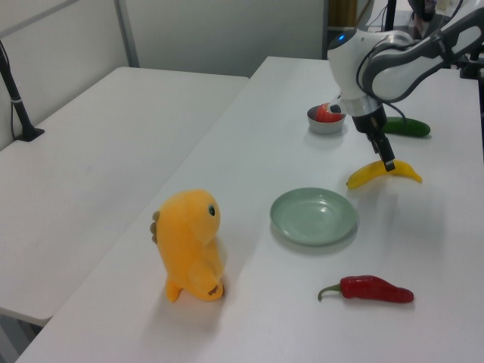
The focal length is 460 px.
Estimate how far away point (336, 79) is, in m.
1.030
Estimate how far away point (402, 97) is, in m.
0.922
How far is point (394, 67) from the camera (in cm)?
88.4
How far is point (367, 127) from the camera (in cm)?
108.2
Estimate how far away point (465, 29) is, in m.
0.824
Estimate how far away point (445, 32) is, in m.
0.840
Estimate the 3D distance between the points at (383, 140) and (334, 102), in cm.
14.7
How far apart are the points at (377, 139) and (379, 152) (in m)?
0.034
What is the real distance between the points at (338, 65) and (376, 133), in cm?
19.7
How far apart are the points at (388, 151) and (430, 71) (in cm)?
24.5
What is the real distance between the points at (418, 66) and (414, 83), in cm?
3.6
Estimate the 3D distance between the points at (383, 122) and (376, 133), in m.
0.030
